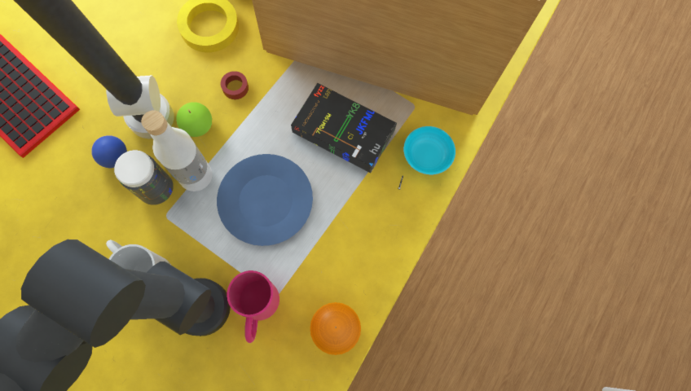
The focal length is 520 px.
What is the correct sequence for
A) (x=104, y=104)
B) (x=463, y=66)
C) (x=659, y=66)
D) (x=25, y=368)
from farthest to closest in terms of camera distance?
1. (x=659, y=66)
2. (x=104, y=104)
3. (x=463, y=66)
4. (x=25, y=368)

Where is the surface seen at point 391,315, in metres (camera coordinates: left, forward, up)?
(-0.149, 1.690, -0.388)

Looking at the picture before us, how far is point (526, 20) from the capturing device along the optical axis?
2.298ft

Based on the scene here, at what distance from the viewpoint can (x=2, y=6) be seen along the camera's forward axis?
102.4 cm

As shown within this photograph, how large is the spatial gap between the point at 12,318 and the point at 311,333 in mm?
417

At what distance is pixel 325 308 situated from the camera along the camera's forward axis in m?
0.81

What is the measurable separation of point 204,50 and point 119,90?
0.24 m

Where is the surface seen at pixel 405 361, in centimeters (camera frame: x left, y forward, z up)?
(-18.9, 165.0, -52.3)

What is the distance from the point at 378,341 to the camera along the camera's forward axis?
65.56 inches

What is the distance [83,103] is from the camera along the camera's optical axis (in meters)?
0.97

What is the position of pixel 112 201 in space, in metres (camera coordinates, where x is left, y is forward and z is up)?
(0.408, 0.916, -0.011)

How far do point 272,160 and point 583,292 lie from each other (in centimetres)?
127.1

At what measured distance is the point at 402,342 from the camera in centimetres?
166.6

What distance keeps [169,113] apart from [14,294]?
1.295 feet

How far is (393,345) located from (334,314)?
3.045ft

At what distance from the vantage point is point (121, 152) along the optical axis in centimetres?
90.2

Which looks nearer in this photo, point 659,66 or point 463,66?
point 463,66

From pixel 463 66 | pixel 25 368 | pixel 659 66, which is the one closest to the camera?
pixel 25 368

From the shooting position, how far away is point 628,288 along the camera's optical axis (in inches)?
68.17

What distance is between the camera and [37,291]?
44.8cm

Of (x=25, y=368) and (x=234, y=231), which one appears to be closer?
(x=25, y=368)

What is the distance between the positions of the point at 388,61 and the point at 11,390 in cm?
70.0

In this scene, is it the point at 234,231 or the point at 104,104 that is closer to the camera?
the point at 234,231
